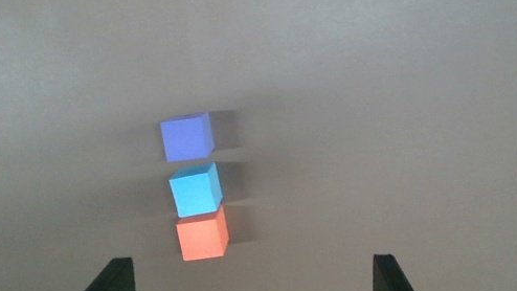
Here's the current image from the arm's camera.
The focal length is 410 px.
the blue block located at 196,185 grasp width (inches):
2.8
